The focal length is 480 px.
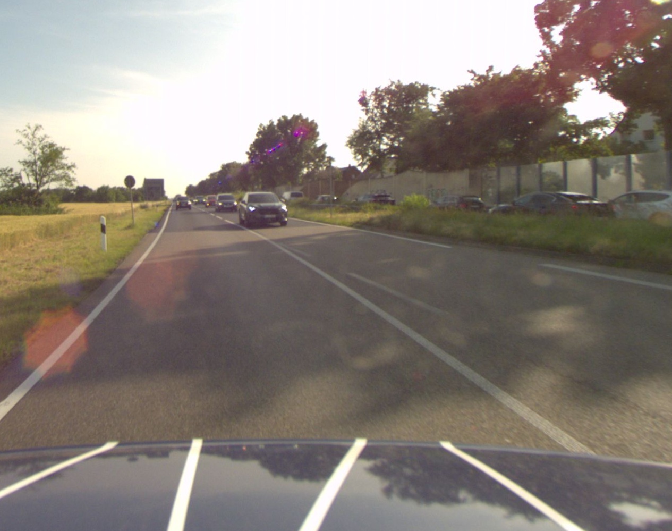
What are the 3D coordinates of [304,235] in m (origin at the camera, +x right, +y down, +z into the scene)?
(-1.27, -1.05, 17.54)

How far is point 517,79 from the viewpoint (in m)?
42.6

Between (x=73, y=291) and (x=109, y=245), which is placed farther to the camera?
(x=109, y=245)

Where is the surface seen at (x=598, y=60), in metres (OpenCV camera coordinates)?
(14.17, -11.88, 31.49)

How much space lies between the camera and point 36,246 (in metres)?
15.9

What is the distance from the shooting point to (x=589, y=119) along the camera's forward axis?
1589 inches

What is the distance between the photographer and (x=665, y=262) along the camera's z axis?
9987 mm

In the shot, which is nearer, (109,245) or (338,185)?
(109,245)

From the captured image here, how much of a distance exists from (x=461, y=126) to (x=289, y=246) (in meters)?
35.2

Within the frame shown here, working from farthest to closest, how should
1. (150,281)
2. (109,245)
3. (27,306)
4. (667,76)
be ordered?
(667,76), (109,245), (150,281), (27,306)

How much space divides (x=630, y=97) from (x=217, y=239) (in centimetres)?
2920

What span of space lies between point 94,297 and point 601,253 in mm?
9411

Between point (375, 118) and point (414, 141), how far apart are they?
13.8 meters

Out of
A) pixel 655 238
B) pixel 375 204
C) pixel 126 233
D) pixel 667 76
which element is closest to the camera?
pixel 655 238

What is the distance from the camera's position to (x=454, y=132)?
152ft

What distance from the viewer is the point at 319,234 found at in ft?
58.7

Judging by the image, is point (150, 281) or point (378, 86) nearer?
point (150, 281)

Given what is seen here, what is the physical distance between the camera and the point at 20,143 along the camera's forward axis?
36658 millimetres

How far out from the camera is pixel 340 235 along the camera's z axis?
17202 mm

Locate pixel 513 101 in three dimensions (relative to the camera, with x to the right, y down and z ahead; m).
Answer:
(13.04, -12.98, 41.78)

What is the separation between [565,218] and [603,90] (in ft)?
67.8

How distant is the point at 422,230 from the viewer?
15.9 meters

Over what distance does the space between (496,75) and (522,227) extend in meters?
37.0
